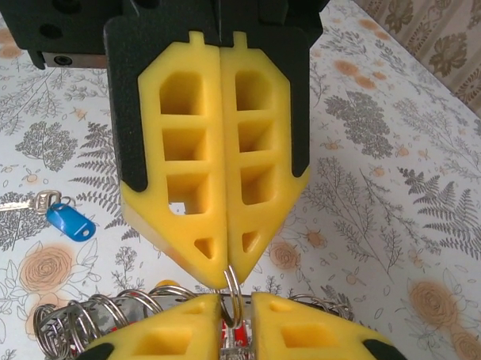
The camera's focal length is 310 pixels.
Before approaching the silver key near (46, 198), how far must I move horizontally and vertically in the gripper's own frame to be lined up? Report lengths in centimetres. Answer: Go 17.4 cm left and 5.7 cm down.
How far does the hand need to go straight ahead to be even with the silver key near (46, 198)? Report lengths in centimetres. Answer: 18.9 cm ahead.
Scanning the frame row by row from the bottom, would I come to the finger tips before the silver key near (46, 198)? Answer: Yes.
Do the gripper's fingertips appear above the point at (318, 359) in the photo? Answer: Yes.
